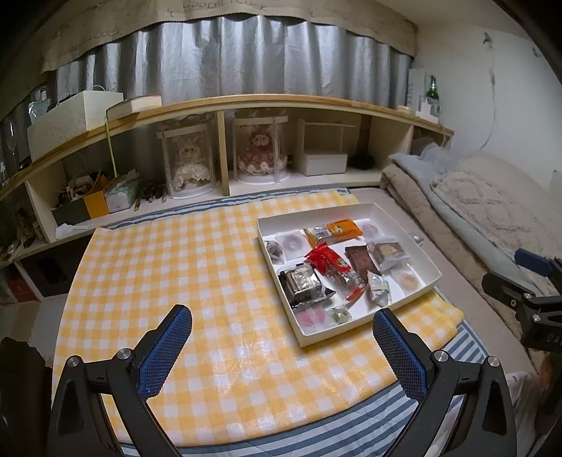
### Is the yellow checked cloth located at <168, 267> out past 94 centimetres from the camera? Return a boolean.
false

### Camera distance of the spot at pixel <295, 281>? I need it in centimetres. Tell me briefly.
Its depth is about 34.9 centimetres.

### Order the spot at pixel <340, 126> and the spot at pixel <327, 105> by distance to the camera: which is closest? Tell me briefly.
The closer one is the spot at pixel <327, 105>.

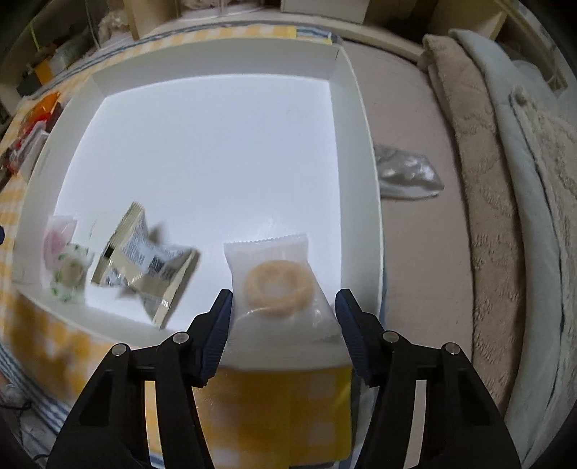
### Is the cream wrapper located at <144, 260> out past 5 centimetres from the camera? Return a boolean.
true

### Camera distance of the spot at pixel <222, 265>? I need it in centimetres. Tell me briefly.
Its depth is about 14.5 centimetres.

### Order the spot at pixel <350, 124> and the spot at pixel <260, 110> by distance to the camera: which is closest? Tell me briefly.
The closer one is the spot at pixel <350, 124>.

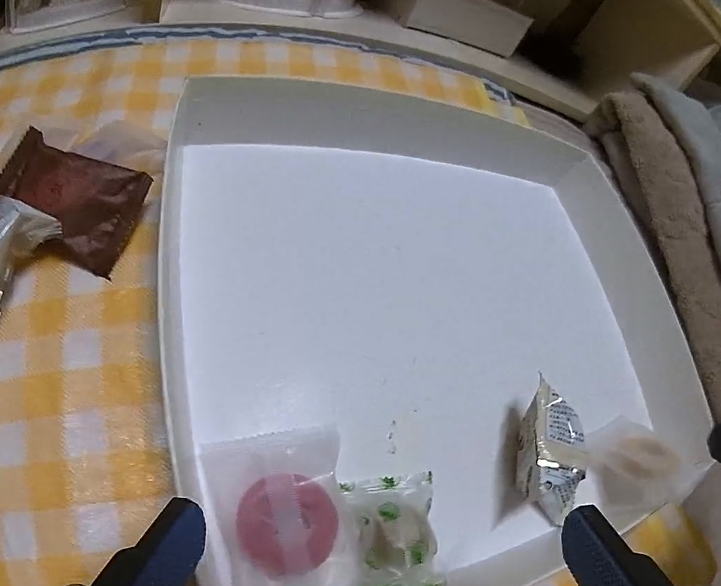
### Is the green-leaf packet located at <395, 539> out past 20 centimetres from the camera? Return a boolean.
false

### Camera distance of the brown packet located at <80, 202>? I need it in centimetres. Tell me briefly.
Its depth is about 18.8 centimetres.

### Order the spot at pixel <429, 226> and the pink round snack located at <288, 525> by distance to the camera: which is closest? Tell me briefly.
The closer one is the pink round snack located at <288, 525>.

